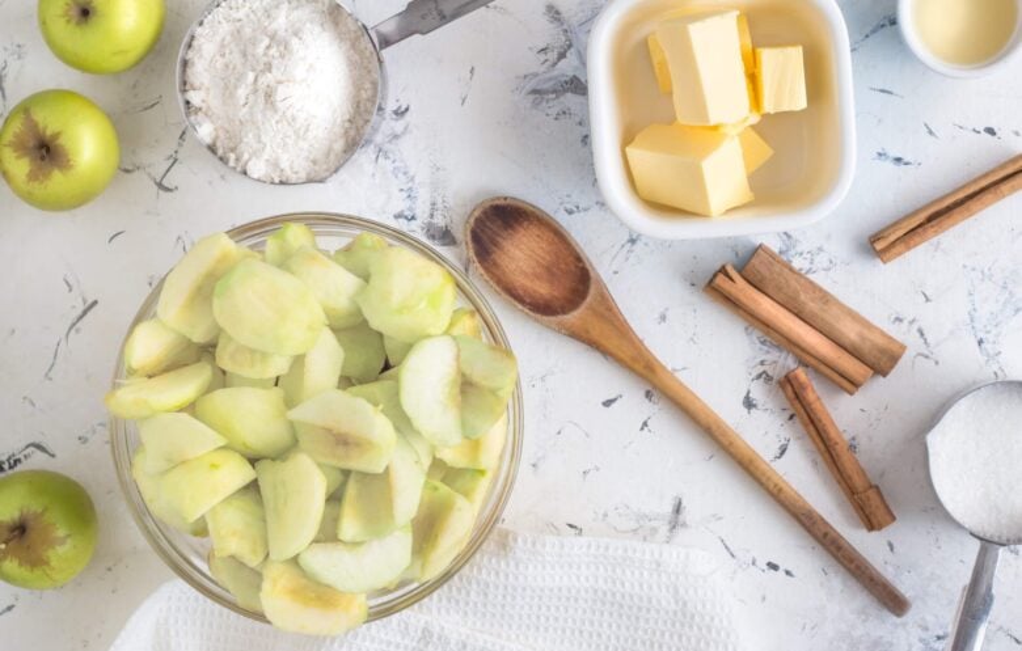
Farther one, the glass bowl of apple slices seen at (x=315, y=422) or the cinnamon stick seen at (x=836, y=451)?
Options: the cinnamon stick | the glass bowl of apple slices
the cinnamon stick
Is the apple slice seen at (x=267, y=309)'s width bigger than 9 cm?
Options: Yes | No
No
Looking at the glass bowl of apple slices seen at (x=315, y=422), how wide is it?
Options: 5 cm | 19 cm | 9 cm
19 cm
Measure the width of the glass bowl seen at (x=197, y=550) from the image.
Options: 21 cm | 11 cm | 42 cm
21 cm
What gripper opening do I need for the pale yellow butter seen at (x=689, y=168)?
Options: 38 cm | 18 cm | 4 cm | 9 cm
4 cm
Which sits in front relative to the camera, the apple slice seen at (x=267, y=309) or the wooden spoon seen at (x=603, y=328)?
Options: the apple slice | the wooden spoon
the apple slice
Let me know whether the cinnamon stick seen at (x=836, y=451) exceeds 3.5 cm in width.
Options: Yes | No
No
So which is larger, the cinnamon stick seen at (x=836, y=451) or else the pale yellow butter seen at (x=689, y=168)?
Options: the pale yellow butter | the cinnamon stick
the cinnamon stick
